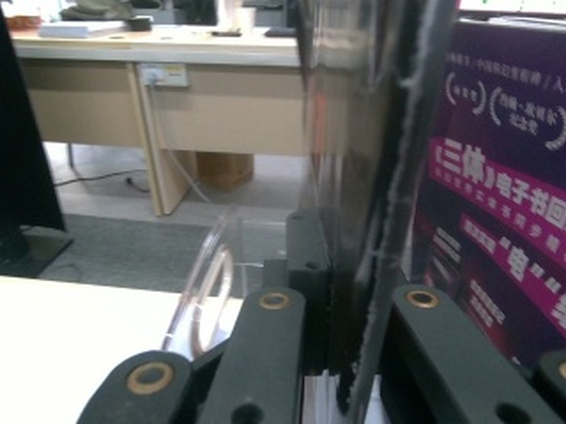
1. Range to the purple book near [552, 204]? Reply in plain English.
About 13 cm.
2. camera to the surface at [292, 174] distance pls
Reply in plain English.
Roughly 211 cm.
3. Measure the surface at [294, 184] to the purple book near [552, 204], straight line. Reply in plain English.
It's about 188 cm.
